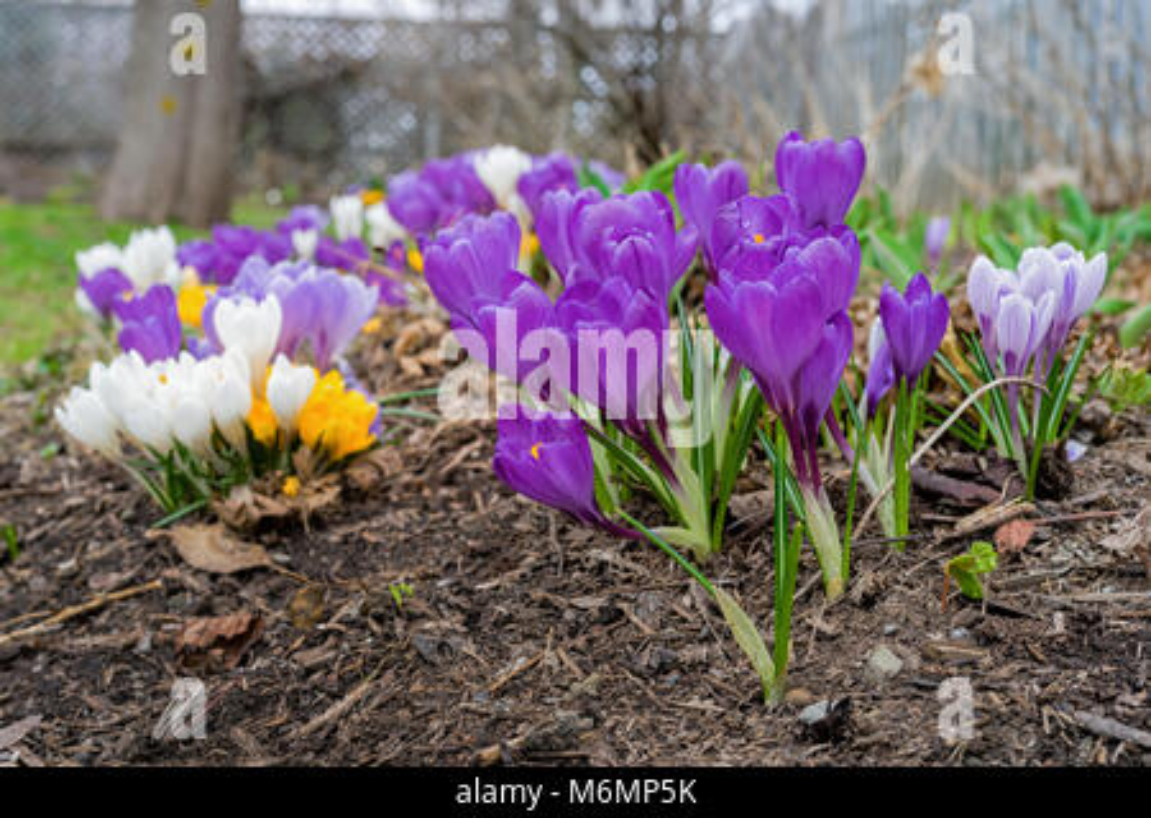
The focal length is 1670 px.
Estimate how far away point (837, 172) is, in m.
0.542
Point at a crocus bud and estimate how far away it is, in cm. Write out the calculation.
Location: (914, 325)
Endpoints: (911, 384), (916, 274)
Span in the image = sqrt((916 - 911)^2 + (384 - 274)^2) = 110 px
True span: about 3.5 cm
Distance from the camera = focal length * true span / span in the image = 1670 * 3.5 / 110 = 53.1 cm
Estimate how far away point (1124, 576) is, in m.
0.549
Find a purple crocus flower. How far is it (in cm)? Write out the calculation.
Location: (791, 338)
Endpoints: (786, 259), (806, 486)
Span in the image = sqrt((806 - 786)^2 + (486 - 259)^2) = 228 px
True span: about 6.6 cm
Distance from the camera = focal length * true span / span in the image = 1670 * 6.6 / 228 = 48.3 cm
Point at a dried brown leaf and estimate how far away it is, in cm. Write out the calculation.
Location: (216, 550)
Endpoints: (167, 532), (269, 563)
Span in the image = sqrt((269 - 167)^2 + (563 - 532)^2) = 107 px
True span: about 4.4 cm
Distance from the camera = focal length * true span / span in the image = 1670 * 4.4 / 107 = 68.7 cm
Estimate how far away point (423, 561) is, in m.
0.656
